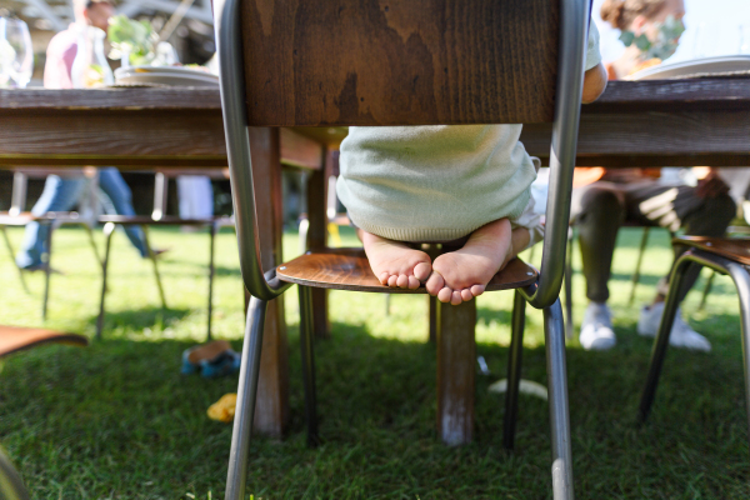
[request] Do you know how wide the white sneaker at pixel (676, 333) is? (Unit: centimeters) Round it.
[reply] The width of the white sneaker at pixel (676, 333) is 12 cm.
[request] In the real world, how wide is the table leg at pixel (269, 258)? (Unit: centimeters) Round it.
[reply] The table leg at pixel (269, 258) is roughly 7 cm across.
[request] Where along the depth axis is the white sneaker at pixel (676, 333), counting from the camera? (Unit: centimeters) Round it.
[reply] From the viewpoint of this photo, the white sneaker at pixel (676, 333) is 180 cm away.
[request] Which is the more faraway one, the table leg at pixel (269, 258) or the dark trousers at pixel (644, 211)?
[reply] Of the table leg at pixel (269, 258) and the dark trousers at pixel (644, 211), the camera is farther from the dark trousers.
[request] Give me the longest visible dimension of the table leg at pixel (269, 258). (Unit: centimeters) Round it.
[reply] Measured along its longest side, the table leg at pixel (269, 258) is about 66 cm.
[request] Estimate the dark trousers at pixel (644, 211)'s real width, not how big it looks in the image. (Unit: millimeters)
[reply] The physical width of the dark trousers at pixel (644, 211) comes out to 427 mm.
